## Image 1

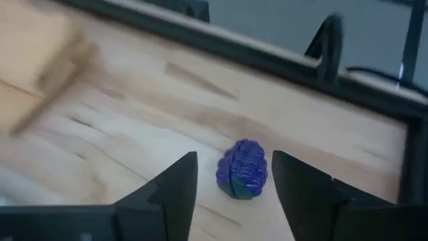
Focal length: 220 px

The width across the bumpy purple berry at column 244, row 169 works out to 4.6 cm.
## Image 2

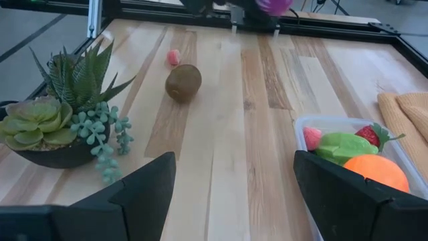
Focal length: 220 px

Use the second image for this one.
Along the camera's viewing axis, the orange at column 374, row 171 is 19.6 cm out.
